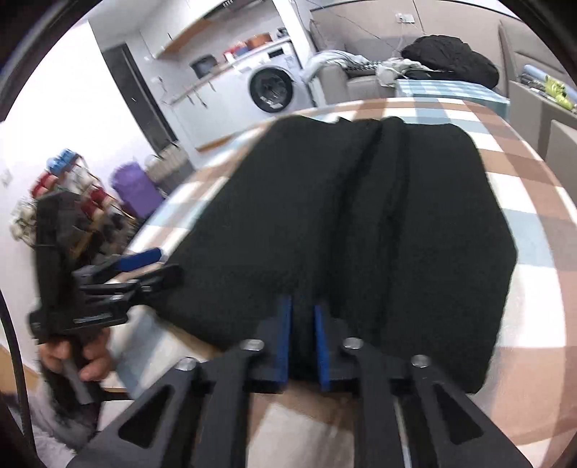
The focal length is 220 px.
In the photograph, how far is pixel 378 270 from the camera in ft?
0.456

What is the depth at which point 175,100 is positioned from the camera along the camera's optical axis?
2.183 metres

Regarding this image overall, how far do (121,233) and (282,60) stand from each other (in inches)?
81.40

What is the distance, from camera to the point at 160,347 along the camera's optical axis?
16.3 centimetres

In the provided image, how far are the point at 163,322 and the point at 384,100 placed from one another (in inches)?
24.89

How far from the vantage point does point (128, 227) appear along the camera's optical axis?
1363 mm

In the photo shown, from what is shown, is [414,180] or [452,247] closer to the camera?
[452,247]

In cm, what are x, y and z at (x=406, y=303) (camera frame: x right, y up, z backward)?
(6.6, -3.4, -12.0)

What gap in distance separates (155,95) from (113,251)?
2.372 metres

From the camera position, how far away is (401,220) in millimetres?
158

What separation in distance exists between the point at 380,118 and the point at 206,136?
114.58 inches

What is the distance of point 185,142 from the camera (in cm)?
266.2

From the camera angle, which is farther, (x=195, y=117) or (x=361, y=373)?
(x=195, y=117)

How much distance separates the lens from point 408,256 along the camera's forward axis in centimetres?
13.7

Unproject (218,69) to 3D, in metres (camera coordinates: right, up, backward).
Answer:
(-0.883, 1.986, -1.737)

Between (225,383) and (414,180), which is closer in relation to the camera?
(225,383)

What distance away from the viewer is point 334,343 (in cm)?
7.8
